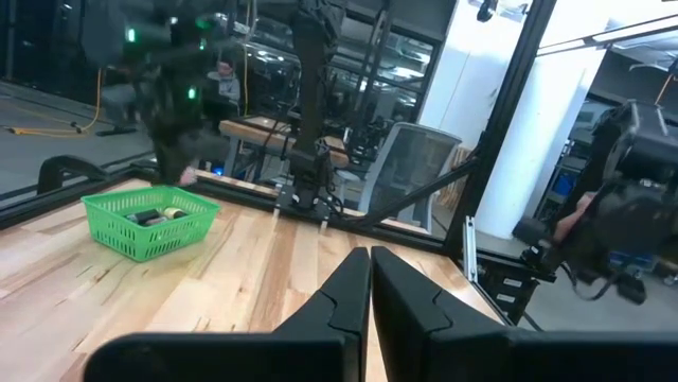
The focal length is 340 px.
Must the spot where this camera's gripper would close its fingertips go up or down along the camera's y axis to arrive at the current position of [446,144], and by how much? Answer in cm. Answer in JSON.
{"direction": "up", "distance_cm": 29.3}

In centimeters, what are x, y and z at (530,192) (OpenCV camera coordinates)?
(204.8, -2.0, 369.6)

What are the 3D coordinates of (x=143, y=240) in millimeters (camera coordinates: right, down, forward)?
(-251, 58, 432)

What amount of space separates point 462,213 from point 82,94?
4721 millimetres

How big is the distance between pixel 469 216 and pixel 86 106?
15.410ft

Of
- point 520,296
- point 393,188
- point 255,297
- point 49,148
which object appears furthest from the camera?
point 49,148

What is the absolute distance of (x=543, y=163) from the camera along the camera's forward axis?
3.644 meters

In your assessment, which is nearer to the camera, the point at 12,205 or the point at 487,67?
the point at 12,205

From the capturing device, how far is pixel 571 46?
337.1cm

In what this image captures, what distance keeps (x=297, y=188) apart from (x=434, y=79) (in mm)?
3310

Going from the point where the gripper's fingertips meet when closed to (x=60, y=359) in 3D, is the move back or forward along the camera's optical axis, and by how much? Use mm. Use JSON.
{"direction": "forward", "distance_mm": 172}

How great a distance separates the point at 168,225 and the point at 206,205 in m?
0.093

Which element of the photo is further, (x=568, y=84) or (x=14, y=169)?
(x=568, y=84)

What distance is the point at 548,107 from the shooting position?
3.523m

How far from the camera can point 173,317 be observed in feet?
1.198

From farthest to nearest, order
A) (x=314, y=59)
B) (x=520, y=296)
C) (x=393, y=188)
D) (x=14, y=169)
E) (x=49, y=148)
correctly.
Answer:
(x=49, y=148)
(x=14, y=169)
(x=393, y=188)
(x=520, y=296)
(x=314, y=59)

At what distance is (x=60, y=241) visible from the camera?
43.3cm

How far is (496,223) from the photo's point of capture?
12.481ft

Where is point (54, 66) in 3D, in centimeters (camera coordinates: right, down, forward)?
(-323.7, -144.4, 382.6)

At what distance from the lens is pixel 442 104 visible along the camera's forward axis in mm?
3681

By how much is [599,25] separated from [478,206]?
12.313ft

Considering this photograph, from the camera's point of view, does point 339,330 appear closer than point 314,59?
Yes

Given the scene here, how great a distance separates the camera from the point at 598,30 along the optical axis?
130.84 inches

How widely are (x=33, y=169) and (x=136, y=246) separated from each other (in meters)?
3.065

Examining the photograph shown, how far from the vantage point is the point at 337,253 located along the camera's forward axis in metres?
0.651

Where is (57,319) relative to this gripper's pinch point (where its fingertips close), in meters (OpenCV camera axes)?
(-0.275, 0.098, 0.207)

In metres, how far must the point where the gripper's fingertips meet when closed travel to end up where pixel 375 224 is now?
0.702
